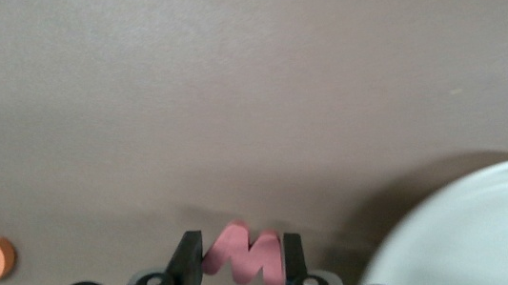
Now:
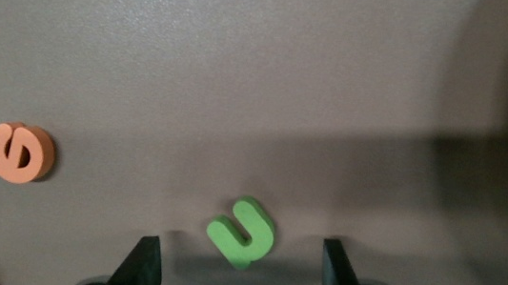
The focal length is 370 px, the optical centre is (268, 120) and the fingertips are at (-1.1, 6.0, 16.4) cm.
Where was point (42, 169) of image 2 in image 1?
[4, 270]
